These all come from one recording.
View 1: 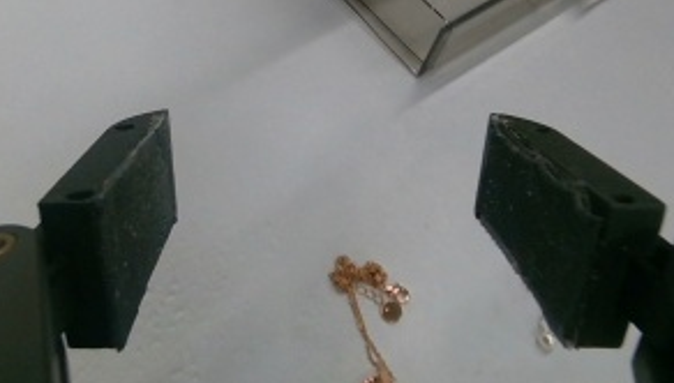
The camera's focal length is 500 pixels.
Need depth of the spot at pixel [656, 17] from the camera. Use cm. 25.3 cm
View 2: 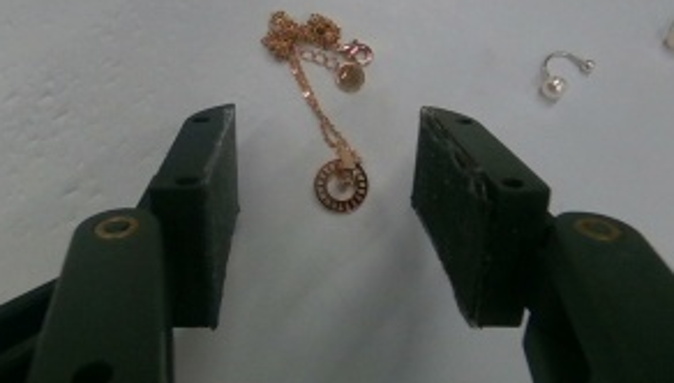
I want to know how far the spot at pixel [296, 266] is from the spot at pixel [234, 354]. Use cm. 2.3 cm
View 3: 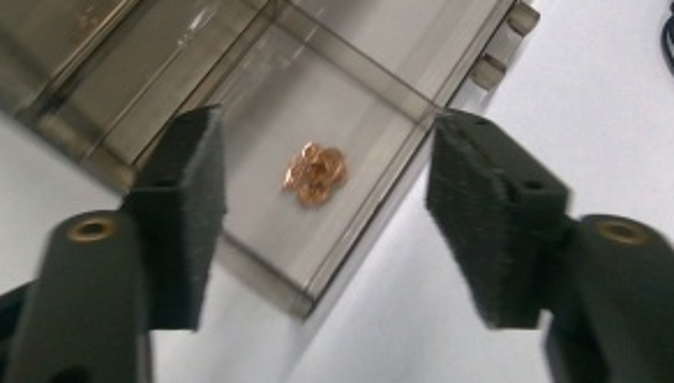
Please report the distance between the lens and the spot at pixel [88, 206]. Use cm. 15.8 cm
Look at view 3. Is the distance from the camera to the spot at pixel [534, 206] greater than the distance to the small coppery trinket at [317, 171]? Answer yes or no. No
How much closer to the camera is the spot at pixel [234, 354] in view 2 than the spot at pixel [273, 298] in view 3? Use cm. 5.1 cm
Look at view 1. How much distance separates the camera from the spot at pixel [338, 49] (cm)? 21.8 cm
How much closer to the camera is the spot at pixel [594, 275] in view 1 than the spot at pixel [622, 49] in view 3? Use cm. 11.9 cm
